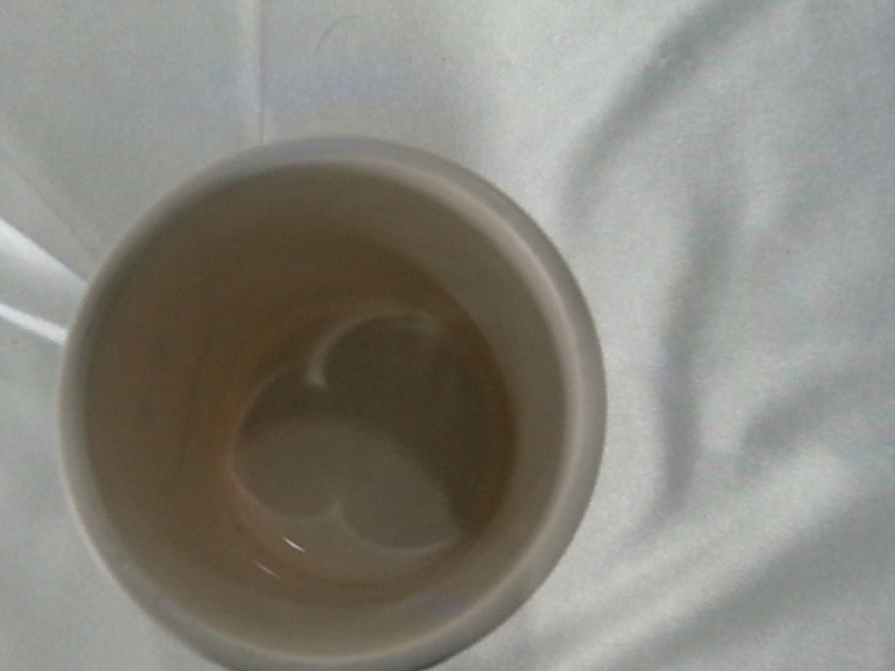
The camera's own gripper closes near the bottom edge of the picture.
Operator: Move the end effector until it points at the cloth at (710, 150) — how far in each direction, sideways and vertical?
(A) right 0.116 meters and down 0.136 meters
(B) right 0.116 meters and up 0.136 meters
(C) left 0.116 meters and down 0.136 meters
(D) left 0.116 meters and up 0.136 meters
Robot: (B) right 0.116 meters and up 0.136 meters
Operator: From fingertips to the cup at (333, 377), what's the distance?
(A) 0.174 meters
(B) 0.075 meters
(C) 0.114 meters
Robot: (B) 0.075 meters
Operator: Is the cloth at (710, 150) beyond where the jaws end up after a 0.078 meters advance along their pointing direction?
(A) No
(B) Yes
Robot: (A) No
